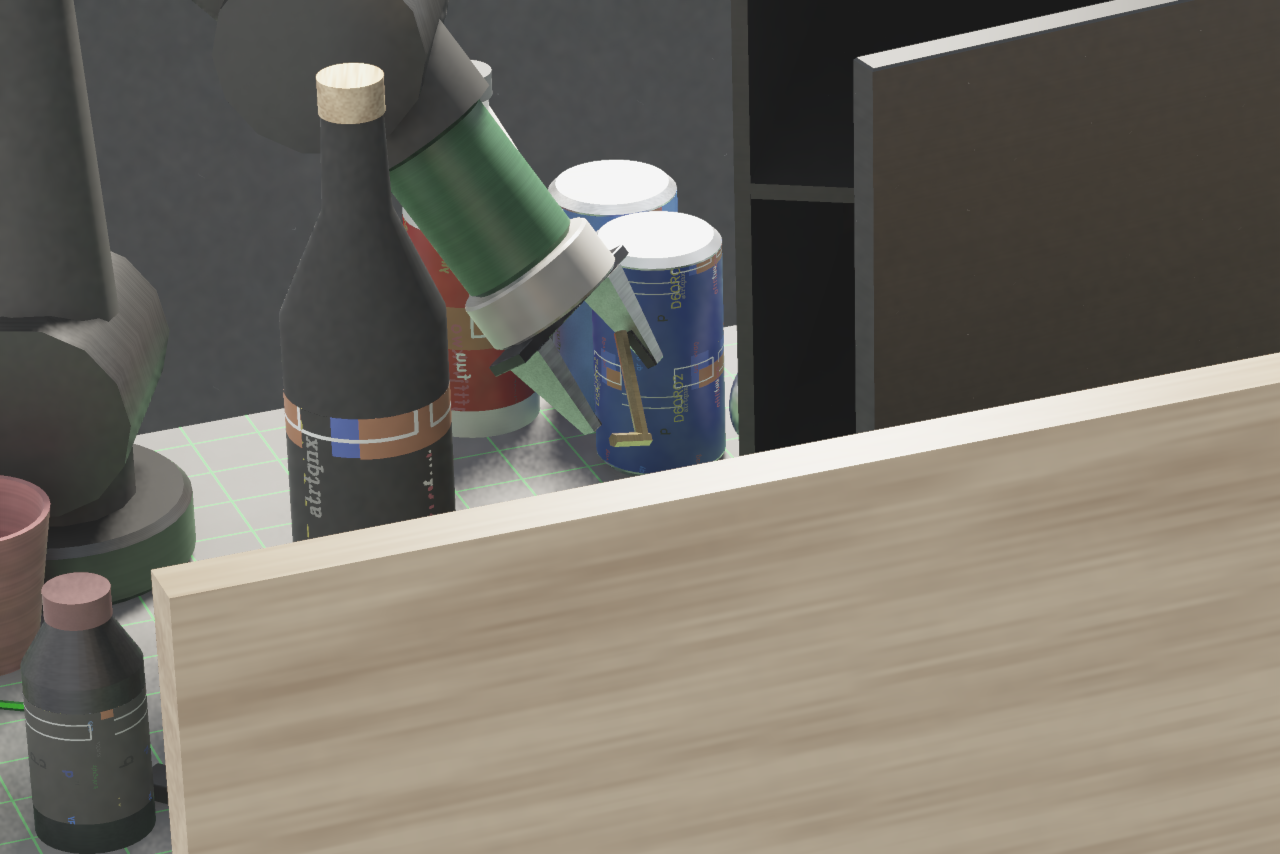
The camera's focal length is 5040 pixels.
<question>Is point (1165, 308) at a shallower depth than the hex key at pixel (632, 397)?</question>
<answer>yes</answer>
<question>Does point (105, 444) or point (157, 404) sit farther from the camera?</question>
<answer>point (157, 404)</answer>
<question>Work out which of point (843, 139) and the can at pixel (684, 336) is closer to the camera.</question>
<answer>point (843, 139)</answer>
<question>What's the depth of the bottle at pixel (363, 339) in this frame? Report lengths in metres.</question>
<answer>roughly 2.25 meters</answer>
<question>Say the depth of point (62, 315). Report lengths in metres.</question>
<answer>roughly 2.39 meters</answer>
